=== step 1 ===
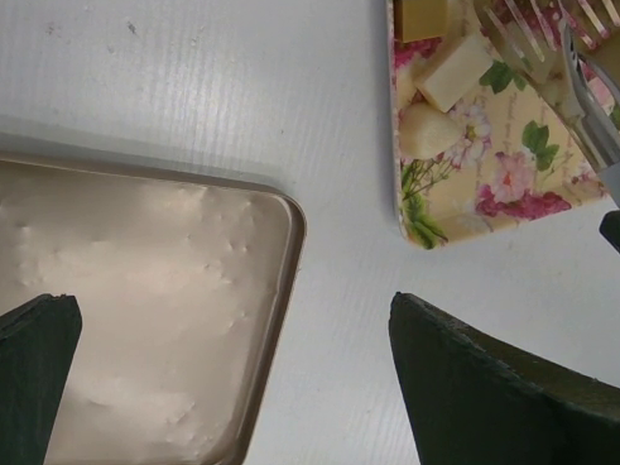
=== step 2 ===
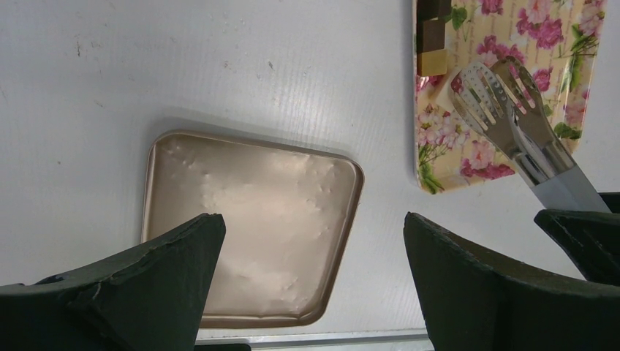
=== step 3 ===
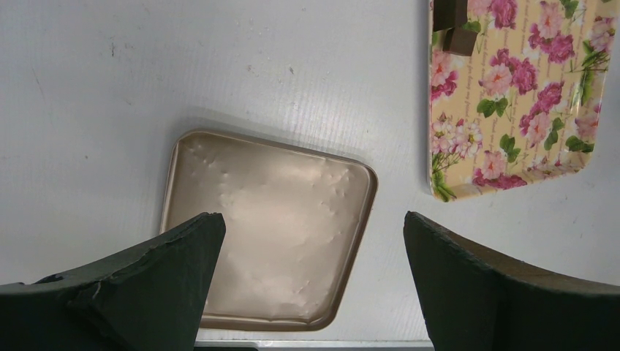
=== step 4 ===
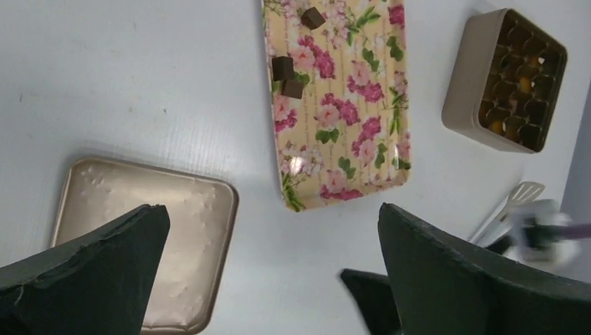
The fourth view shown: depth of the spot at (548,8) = 69.0 cm
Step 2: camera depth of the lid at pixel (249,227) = 29.1 cm
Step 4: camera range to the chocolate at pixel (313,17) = 44.2 cm
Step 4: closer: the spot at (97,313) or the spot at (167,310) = the spot at (97,313)
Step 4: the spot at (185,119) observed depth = 40.7 cm
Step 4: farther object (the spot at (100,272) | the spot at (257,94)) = the spot at (257,94)
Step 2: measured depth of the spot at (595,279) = 21.0 cm
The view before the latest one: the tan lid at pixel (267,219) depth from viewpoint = 29.5 cm
